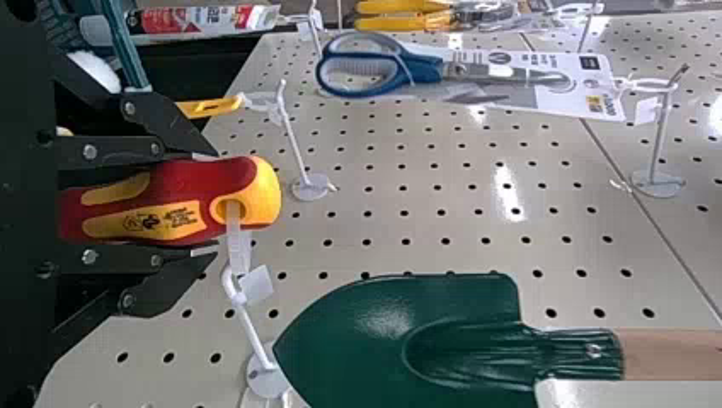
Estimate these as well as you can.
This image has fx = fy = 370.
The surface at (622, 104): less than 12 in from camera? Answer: No.
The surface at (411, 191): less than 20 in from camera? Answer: Yes.
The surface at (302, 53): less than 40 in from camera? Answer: Yes.
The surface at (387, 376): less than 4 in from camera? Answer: No.
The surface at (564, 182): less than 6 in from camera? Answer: No.
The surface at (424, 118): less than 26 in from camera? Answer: Yes.
